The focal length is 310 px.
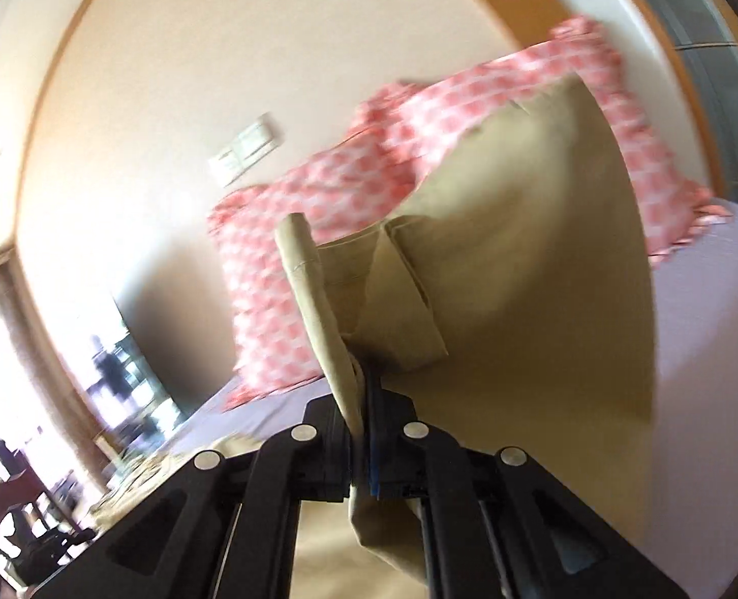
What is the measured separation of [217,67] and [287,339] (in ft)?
2.21

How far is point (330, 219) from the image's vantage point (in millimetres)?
527

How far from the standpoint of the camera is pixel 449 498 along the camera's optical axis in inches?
2.11

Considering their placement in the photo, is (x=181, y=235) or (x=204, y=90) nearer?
(x=204, y=90)

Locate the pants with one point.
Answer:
[487,292]

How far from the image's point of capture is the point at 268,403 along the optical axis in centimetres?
53.6

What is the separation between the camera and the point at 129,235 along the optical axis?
82.9 cm

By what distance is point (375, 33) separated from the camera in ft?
1.48

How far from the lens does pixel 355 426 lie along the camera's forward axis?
3.34 inches

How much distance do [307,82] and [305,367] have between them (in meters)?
0.56

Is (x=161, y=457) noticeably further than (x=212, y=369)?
No

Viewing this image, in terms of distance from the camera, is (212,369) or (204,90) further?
(212,369)

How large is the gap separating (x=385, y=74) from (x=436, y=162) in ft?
0.75

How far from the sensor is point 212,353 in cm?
91.5

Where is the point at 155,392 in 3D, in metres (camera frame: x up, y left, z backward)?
(-0.330, 0.735, -0.868)

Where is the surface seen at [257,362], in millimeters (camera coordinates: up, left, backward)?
(-121, 210, -562)

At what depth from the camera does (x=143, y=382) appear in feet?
2.86

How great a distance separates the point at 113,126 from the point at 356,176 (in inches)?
37.43
